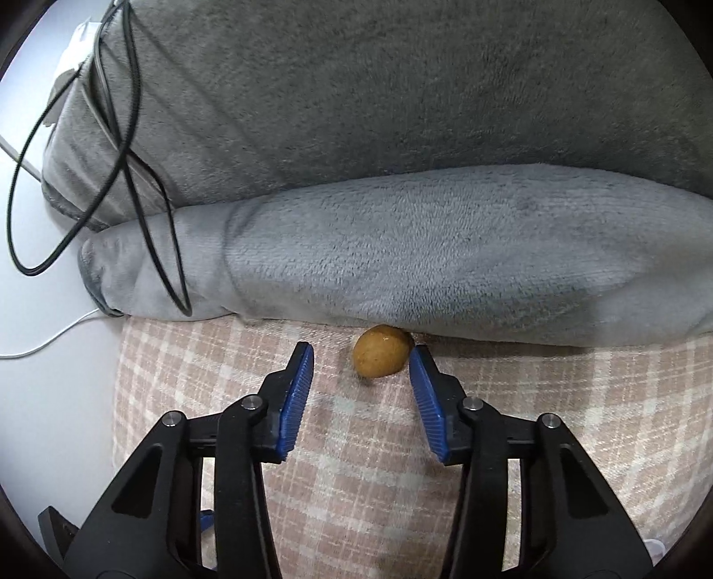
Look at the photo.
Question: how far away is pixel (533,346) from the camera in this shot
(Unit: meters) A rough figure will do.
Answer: 0.12 meters

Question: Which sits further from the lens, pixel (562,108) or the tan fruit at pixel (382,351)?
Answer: the tan fruit at pixel (382,351)

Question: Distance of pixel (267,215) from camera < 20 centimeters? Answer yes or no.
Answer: yes

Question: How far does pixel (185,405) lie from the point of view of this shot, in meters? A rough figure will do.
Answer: 0.18 meters

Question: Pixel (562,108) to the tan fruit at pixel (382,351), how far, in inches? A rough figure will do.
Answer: 5 inches

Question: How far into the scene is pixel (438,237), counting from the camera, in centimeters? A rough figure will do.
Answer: 10 centimeters

